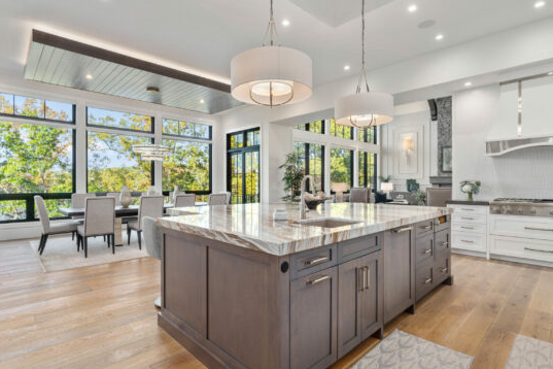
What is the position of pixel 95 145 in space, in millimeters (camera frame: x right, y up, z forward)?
(-4278, 906, 6704)

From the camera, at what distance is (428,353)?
1.88 m

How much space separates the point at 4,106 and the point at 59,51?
2.83m

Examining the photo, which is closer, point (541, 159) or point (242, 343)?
point (242, 343)

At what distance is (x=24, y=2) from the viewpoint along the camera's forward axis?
353cm

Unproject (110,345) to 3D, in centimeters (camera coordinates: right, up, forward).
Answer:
(-116, -113, 196)

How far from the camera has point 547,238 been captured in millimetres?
3767

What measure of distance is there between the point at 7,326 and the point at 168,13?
12.5 feet

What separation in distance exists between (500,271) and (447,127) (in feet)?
25.0

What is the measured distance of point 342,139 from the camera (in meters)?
10.2

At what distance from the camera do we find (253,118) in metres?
7.90

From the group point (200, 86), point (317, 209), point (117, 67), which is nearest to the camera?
point (317, 209)

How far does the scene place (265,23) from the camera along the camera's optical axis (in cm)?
406

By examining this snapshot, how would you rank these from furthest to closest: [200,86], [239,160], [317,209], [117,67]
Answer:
[239,160] > [200,86] > [117,67] > [317,209]

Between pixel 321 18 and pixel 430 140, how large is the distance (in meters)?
8.78

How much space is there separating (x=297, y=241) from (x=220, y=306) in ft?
2.25

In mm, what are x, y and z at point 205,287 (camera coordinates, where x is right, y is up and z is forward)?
(-445, -641, 1766)

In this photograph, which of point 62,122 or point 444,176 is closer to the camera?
point 62,122

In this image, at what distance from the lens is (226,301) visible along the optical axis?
1.62 meters

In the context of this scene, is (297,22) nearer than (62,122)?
Yes

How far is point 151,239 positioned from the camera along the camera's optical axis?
7.91 ft

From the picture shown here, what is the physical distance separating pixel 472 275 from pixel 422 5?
3.41 meters

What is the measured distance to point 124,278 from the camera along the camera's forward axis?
3360 millimetres
